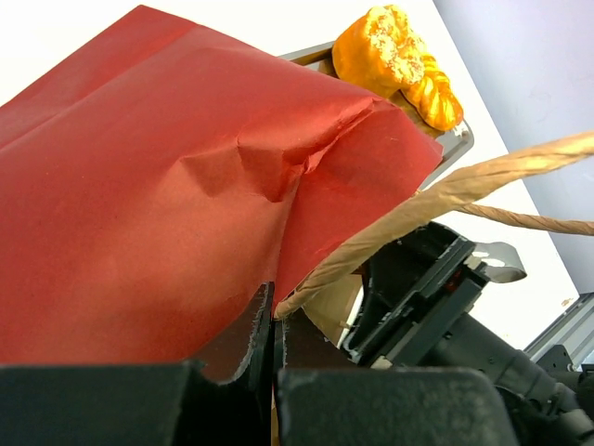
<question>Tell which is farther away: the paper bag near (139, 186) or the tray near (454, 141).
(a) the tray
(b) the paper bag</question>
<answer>(a)</answer>
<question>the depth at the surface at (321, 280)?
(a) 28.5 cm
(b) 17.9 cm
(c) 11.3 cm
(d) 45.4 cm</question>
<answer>(c)</answer>
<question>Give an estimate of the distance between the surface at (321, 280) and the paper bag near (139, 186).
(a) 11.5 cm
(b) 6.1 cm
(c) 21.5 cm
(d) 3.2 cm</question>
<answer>(a)</answer>
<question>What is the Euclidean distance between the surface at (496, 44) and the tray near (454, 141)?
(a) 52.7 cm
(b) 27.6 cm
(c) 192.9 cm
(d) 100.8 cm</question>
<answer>(b)</answer>
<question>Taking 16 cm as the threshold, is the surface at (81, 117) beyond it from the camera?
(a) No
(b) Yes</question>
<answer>(b)</answer>
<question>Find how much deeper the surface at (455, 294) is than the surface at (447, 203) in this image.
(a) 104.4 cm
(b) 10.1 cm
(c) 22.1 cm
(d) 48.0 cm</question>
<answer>(b)</answer>
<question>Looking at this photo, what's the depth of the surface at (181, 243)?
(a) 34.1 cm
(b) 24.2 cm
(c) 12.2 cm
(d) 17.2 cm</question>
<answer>(d)</answer>
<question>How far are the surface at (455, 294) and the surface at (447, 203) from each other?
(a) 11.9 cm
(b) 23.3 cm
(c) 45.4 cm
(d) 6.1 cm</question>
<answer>(a)</answer>
